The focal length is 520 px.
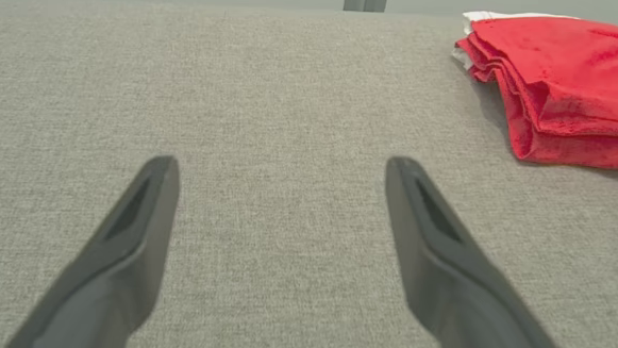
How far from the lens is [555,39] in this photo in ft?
1.074

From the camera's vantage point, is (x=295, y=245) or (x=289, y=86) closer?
(x=295, y=245)

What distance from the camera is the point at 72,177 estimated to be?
9.74 inches

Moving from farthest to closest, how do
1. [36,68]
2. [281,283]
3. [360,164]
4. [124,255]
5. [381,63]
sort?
1. [381,63]
2. [36,68]
3. [360,164]
4. [281,283]
5. [124,255]

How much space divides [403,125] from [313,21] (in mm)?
171

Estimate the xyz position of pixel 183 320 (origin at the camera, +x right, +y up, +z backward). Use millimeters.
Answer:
(-49, -57, -200)

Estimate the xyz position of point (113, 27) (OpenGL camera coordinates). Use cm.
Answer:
(-15.2, 11.5, -38.6)

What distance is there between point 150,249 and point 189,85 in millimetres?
254

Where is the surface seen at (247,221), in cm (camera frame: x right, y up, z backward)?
(-2.9, -2.2, -24.1)

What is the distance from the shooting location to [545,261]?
244 millimetres

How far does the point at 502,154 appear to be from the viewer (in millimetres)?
299

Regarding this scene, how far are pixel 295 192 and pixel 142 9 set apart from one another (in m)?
0.268

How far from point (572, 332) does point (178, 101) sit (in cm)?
23.1

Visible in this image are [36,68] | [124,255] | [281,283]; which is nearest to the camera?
[124,255]

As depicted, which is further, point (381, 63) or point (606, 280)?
point (381, 63)

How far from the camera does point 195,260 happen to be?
0.725 feet

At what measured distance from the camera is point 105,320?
0.072 m

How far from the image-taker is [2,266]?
0.206 meters

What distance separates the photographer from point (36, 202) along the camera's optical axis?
0.232 metres

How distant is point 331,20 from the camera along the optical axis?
1.455 ft

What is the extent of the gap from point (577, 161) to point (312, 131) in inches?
5.74

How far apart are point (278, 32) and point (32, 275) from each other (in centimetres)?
27.1

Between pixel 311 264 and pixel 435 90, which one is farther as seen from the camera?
pixel 435 90
